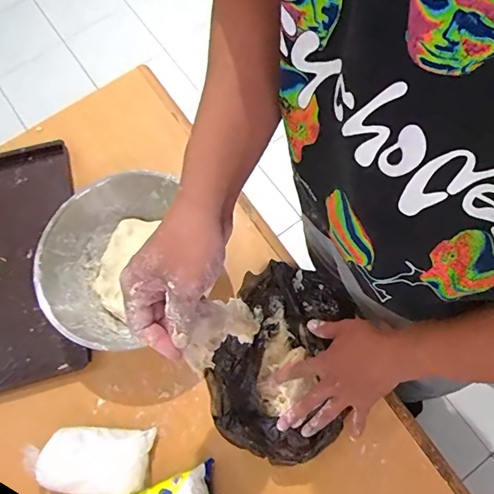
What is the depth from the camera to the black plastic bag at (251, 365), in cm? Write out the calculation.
Opposite edges: (278, 260), (278, 465)
Actual size across the view ≈ 26.8 cm
Size in the image = 465 - 260 = 205 px
Focal length ≈ 430 px
Distance = focal length * actual size / size in the image = 430 * 26.8 / 205 = 56.2 cm
